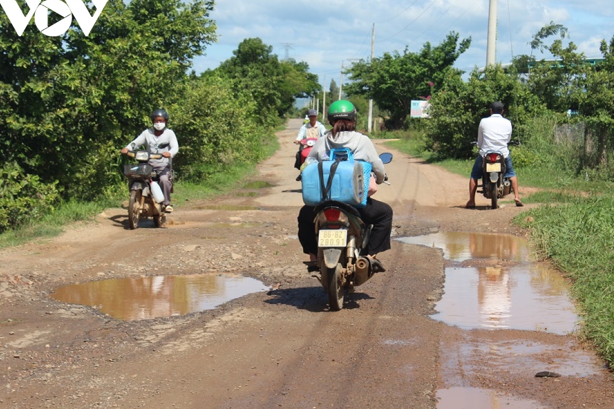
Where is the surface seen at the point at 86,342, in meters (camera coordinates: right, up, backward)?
(-1.60, -1.00, -5.58)

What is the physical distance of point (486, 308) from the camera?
6.65 metres

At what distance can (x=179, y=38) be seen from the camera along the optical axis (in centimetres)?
1750

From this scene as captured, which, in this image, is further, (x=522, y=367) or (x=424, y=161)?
(x=424, y=161)

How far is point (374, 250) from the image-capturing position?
6841 millimetres

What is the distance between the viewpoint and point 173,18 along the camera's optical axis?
1718cm

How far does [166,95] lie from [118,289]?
28.7 feet

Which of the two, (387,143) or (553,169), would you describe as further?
(387,143)

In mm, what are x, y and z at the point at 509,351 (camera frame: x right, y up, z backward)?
(1409, -1027, -5350)

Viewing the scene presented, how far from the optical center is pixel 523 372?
16.0ft

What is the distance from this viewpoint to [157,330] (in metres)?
5.94

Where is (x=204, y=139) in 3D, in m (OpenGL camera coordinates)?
(-2.22, 1.41, -16.59)

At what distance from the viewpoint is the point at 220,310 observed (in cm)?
657

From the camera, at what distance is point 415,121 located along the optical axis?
47190 millimetres

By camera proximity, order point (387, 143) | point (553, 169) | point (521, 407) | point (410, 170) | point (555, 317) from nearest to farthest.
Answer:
point (521, 407), point (555, 317), point (553, 169), point (410, 170), point (387, 143)

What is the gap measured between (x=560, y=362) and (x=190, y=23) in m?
13.9

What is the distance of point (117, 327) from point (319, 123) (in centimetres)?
925

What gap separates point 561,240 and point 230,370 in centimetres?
547

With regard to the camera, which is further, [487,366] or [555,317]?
[555,317]

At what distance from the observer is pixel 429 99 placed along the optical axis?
28.5 metres

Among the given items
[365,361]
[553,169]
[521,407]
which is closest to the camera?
[521,407]

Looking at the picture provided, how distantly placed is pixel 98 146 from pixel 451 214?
19.1 ft

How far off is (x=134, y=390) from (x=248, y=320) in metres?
1.75
